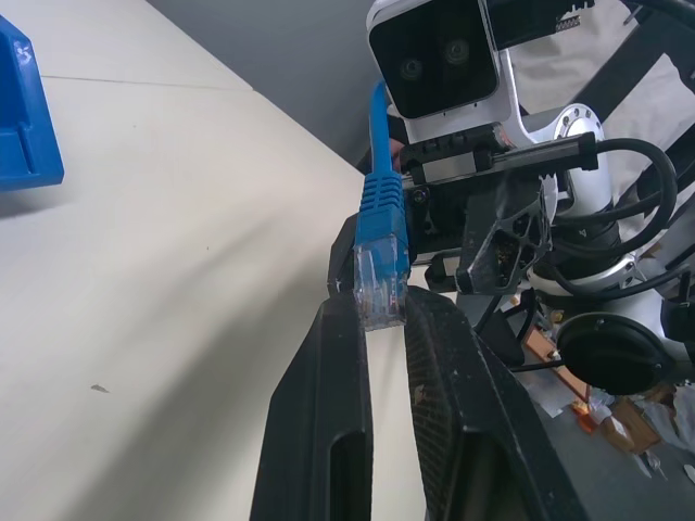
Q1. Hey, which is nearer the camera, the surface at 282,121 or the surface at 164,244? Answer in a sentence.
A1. It looks like the surface at 164,244 is nearer.

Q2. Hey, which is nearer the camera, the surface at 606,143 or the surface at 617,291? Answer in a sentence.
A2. It looks like the surface at 606,143 is nearer.

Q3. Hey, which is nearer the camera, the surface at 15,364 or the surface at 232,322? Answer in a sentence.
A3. It looks like the surface at 15,364 is nearer.

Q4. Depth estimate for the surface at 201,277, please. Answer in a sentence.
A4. It's 27.6 centimetres away.

